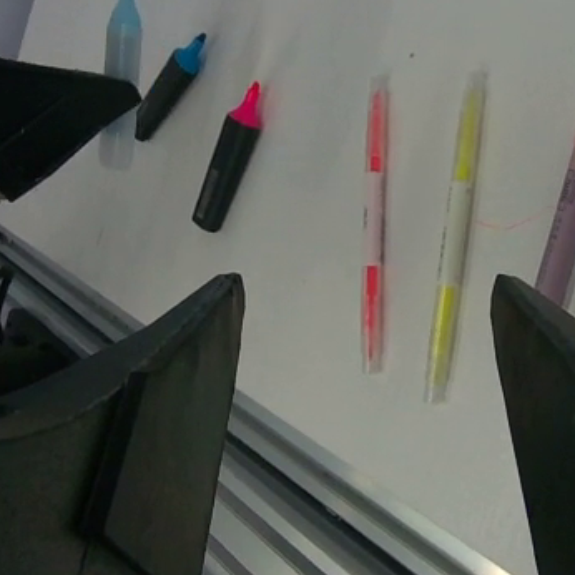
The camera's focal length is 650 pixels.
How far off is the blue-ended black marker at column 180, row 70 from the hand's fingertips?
356 millimeters

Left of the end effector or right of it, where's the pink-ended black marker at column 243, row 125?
left

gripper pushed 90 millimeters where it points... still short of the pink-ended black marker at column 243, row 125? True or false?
true

